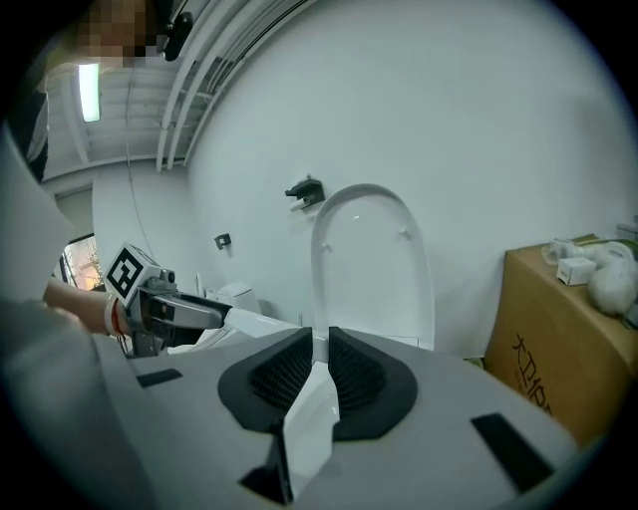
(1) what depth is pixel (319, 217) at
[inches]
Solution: About 20.0 in.
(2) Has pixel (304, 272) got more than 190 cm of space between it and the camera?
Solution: nope
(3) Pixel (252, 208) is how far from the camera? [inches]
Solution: Roughly 40.8 in.
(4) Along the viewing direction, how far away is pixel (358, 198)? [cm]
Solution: I'd say 45.1 cm.
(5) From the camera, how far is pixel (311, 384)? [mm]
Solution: About 375 mm from the camera.
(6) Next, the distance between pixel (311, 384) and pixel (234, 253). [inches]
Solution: My estimate is 52.7 in.
